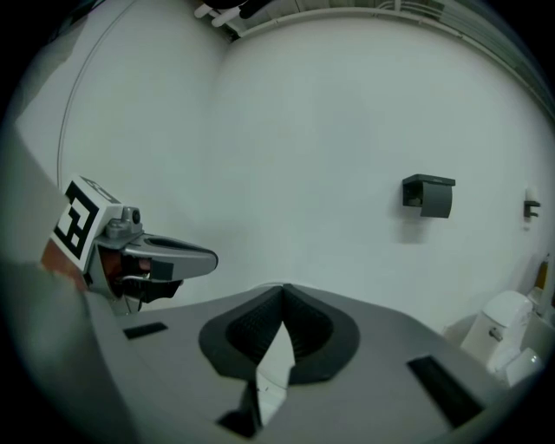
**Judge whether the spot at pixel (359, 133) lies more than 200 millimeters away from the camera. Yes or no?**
yes

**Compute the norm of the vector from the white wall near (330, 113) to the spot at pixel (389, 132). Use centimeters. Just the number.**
24.8

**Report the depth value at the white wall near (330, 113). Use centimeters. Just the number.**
43.3

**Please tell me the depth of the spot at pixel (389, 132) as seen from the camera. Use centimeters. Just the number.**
36.5

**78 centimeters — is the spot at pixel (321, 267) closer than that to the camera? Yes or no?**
yes

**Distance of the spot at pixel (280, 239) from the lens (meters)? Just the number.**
0.558

